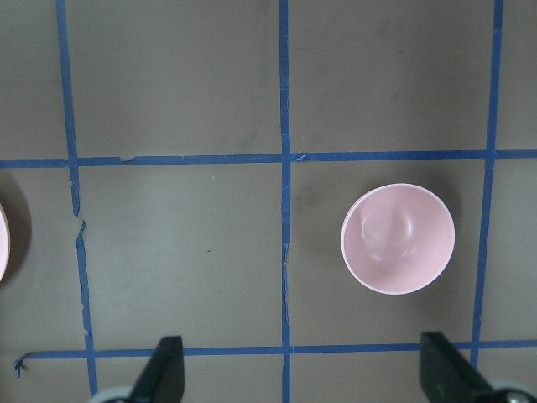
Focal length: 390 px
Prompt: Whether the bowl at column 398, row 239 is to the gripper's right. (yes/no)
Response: Yes

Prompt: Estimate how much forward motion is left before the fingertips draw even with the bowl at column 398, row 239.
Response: Close to 29.9 cm.

